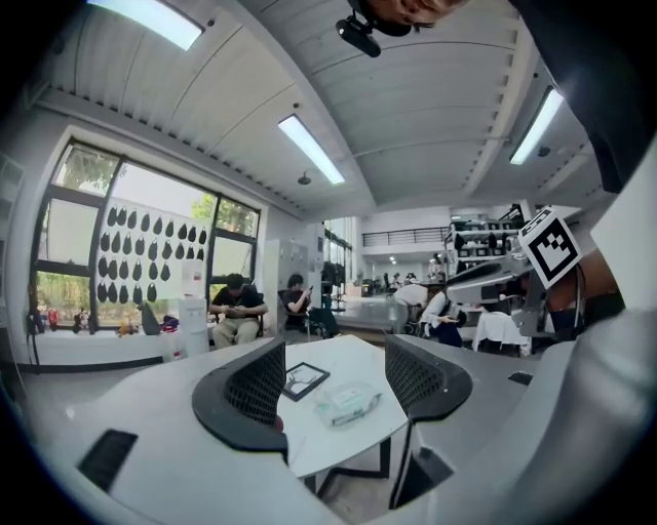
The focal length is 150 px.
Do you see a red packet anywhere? nope
Find the distance between the surface at (282, 224) and the surface at (270, 221). 0.37 m
Find the pack. Give the pixel, then the depth in m. (351, 401), 0.37 m
